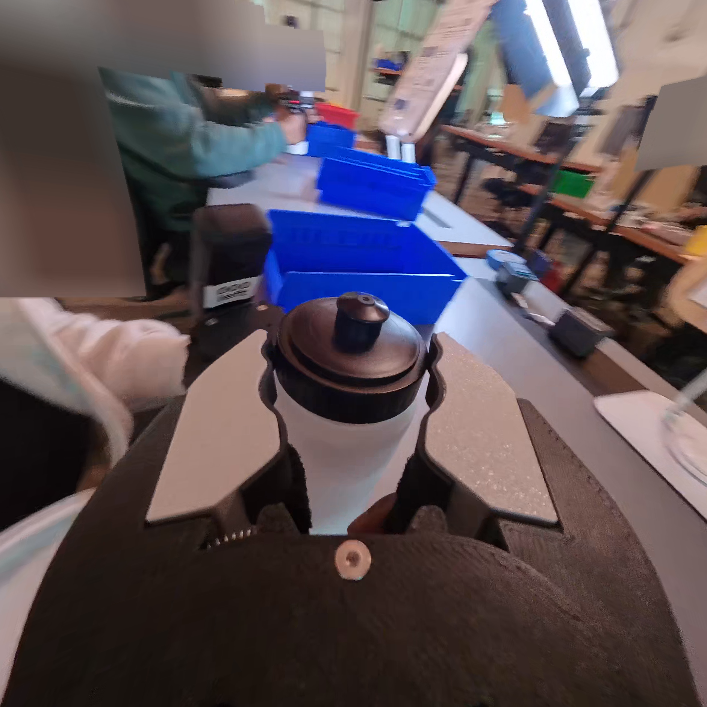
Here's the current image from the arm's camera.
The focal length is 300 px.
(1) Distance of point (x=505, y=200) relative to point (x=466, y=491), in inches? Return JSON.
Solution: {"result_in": 124.1}
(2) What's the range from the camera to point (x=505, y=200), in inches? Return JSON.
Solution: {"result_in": 102.8}
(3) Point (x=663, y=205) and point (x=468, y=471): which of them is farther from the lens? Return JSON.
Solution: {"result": "point (x=663, y=205)"}
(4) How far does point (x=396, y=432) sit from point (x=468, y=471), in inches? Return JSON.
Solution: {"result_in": 2.6}
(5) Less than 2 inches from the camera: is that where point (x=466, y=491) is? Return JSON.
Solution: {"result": false}
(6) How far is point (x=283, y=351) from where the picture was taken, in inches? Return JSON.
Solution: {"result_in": 4.5}
